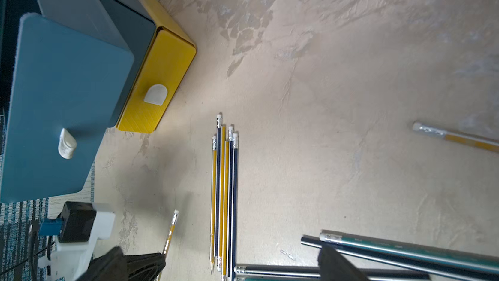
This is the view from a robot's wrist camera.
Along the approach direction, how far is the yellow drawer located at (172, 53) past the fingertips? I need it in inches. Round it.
About 11 inches, forward only.
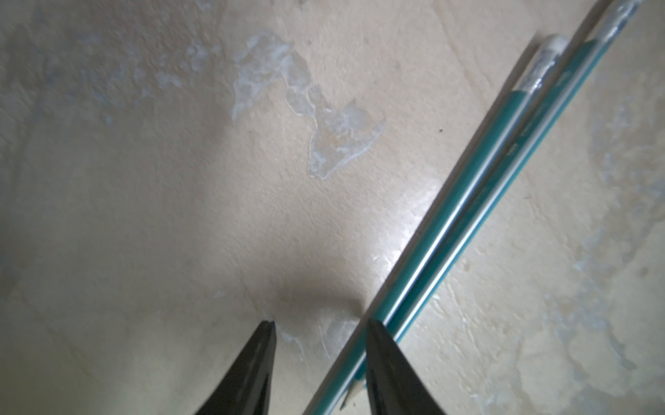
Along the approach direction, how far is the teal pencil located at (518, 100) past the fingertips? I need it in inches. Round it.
About 1 inch, forward only.
